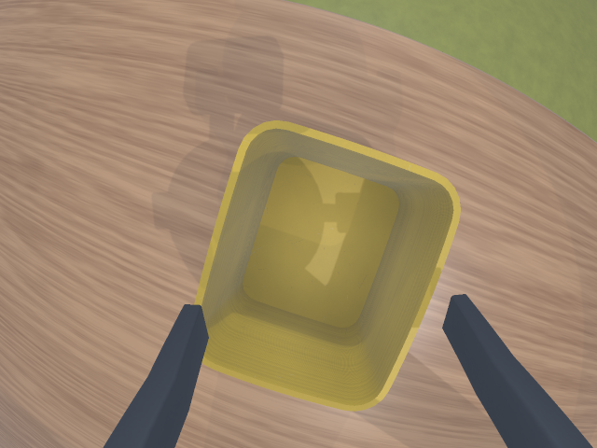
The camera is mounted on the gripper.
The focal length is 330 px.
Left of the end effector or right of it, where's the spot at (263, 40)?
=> Left.
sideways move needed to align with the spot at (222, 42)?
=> 2.3 in left.
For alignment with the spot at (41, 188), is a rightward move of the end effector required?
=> No.
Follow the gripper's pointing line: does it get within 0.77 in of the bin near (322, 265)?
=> No.
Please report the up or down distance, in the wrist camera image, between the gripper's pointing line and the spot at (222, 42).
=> 4.0 in up.
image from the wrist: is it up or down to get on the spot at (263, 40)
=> Up.
